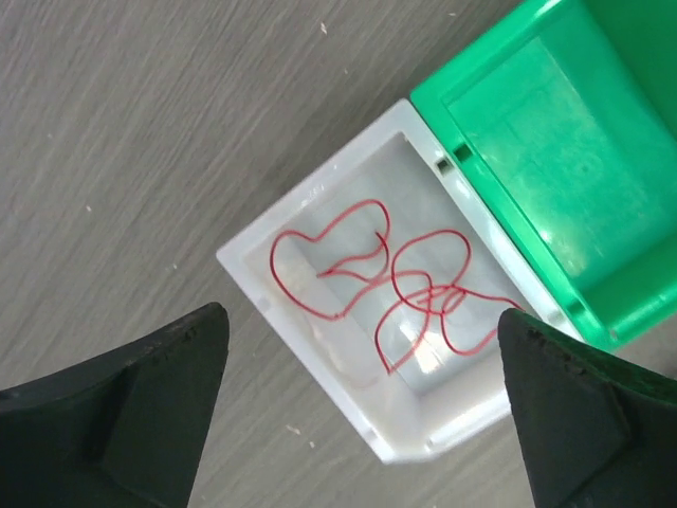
Can I get the width of the white bin at <417, 391> in centimeters?
=> 11.9 cm
nearer the camera? the white bin at <417, 391> or the green bin at <614, 116>
=> the green bin
Measure the straight-line distance from the green bin at <614, 116> to the white bin at <417, 391>. (Unit: centimeters)
=> 21.0 cm
